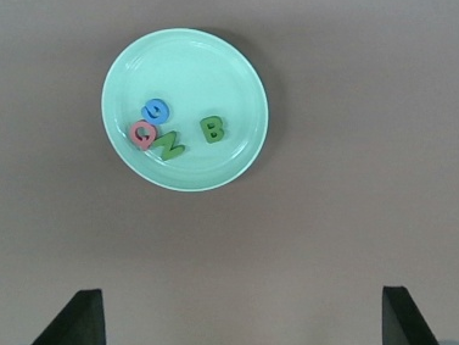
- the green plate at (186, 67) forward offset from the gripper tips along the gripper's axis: 41.0 cm
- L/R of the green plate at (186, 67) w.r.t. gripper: Left
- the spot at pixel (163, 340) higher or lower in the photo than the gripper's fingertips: Lower
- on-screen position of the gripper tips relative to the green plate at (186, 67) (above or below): Below
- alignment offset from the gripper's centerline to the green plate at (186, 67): 8.9 cm to the left, 8.0 cm up
